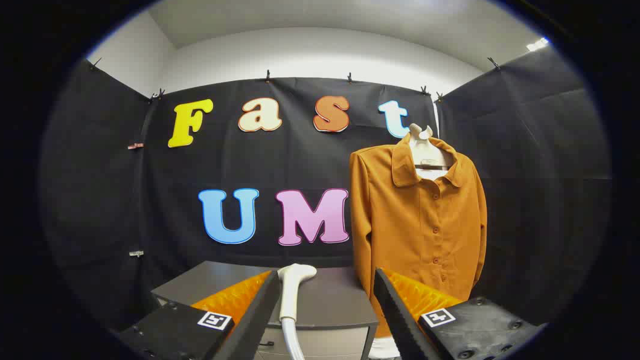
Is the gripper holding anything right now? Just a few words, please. Nothing clearly gripped
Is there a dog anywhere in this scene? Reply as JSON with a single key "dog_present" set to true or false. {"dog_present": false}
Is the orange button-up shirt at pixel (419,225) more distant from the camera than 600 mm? no
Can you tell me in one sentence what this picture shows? A fisheye view past two gripper fingers shows an orange-brown button-up shirt on a white hanger, a white handheld object with a hose on a grey cabinet, and colourful letters on a black curtain backdrop.
